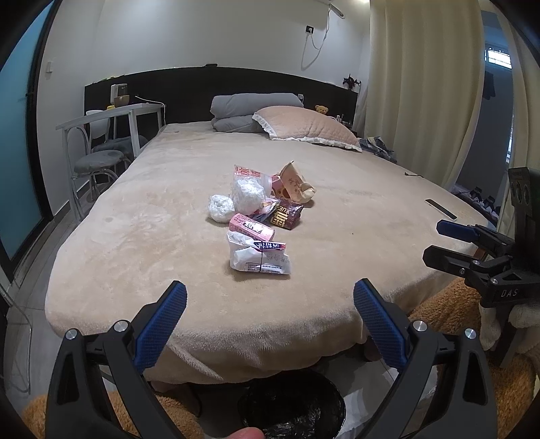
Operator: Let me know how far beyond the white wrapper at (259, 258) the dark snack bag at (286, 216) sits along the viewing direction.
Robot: 10.9 cm
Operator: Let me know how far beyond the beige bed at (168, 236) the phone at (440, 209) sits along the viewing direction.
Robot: 27.6 cm
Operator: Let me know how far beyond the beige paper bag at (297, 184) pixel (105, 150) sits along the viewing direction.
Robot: 65.0 cm
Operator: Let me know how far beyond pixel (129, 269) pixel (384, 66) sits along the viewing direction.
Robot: 120.7 cm
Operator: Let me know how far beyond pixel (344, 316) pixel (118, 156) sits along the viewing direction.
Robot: 78.2 cm
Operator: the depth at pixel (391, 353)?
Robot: 6.6 cm
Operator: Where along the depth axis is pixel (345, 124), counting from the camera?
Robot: 212.8 cm
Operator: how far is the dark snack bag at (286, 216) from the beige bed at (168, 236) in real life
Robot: 19.5 cm
